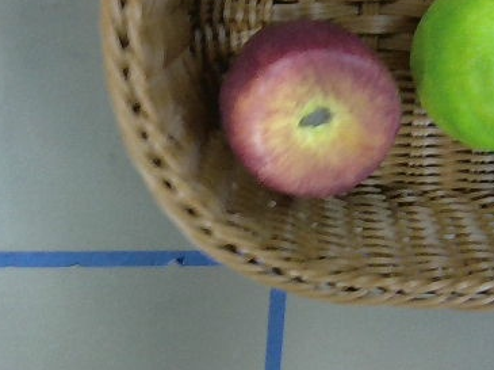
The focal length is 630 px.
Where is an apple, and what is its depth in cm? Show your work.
Location: (310, 103)
Edges: (245, 46), (371, 172)
Apparent span = √((371 - 245)² + (172 - 46)²) = 178 px
Actual span ≈ 7.5 cm
Depth = focal length × actual span / apparent span = 630 × 7.5 / 178 = 26.5 cm
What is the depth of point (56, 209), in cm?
33.6
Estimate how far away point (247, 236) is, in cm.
26.9
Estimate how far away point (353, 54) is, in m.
0.25
